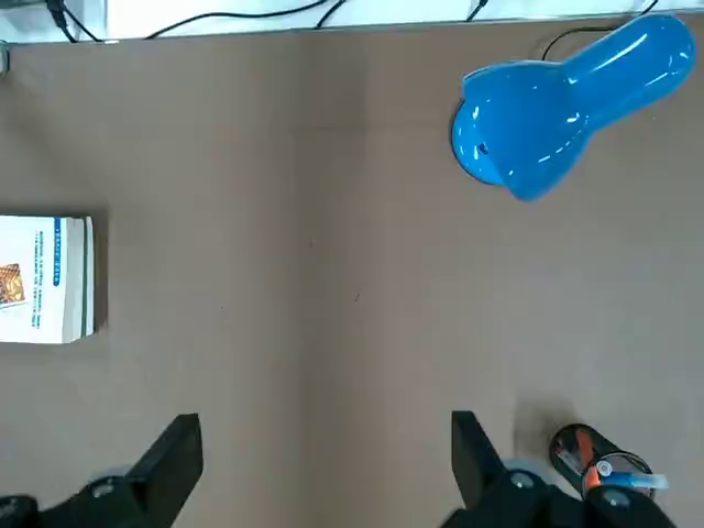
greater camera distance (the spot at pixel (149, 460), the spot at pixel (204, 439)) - The spot at pixel (204, 439)
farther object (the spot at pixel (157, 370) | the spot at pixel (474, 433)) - The spot at pixel (157, 370)
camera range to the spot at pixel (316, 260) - 23.8 inches
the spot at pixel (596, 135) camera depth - 23.4 inches
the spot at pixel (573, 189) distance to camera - 23.5 inches
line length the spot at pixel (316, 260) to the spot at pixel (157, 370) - 11.0 inches
